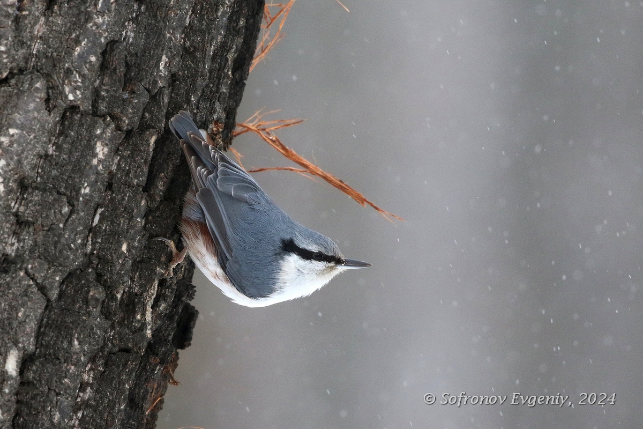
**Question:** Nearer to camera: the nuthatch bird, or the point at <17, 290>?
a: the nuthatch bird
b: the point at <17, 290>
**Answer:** b

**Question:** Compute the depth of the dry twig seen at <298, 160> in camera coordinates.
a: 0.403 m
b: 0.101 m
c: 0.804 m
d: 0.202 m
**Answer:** a

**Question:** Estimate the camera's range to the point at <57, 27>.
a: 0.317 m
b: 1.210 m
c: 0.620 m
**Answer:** a

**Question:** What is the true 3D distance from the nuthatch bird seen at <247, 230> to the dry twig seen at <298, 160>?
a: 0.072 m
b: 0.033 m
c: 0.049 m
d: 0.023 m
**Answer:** c

